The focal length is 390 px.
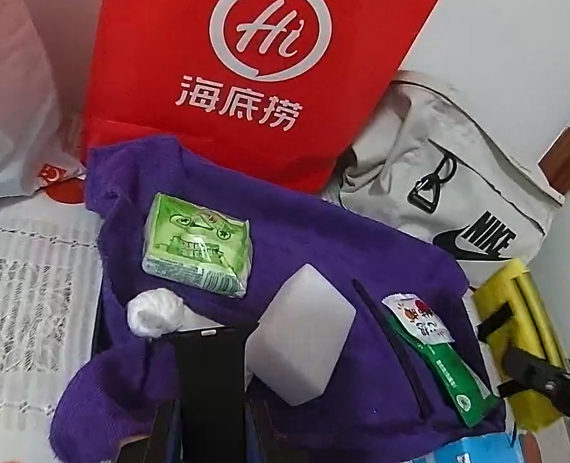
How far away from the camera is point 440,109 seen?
34.6 centimetres

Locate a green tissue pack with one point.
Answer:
[198,246]

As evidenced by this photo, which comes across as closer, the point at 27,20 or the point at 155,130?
the point at 27,20

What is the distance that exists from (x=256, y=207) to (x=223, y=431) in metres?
0.230

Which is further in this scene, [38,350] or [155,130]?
[155,130]

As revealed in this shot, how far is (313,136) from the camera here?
32.8cm

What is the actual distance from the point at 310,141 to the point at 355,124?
43mm

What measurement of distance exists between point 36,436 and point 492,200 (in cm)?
45.4

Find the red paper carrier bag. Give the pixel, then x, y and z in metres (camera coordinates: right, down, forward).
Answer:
(255, 31), at (-0.014, -0.140, 0.246)

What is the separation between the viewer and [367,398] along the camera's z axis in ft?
0.854

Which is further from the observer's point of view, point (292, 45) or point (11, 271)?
point (292, 45)

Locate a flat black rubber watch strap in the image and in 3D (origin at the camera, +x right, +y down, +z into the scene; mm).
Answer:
(208, 379), at (-23, 45, 110)

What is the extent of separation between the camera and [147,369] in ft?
0.641

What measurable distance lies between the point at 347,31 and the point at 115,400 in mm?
281

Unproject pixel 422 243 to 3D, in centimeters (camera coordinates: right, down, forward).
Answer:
(14.6, 0.7, 39.6)

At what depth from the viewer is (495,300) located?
0.235 meters

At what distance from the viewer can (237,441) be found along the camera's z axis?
0.341 feet

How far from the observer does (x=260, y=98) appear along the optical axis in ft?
0.945

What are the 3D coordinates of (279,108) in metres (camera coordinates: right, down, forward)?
(-0.002, -0.098, 0.299)

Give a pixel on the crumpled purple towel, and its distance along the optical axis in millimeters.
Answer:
(344, 265), 353 millimeters

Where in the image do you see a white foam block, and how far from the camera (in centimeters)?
(306,341), 22.0 centimeters

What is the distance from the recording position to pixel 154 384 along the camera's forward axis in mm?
195
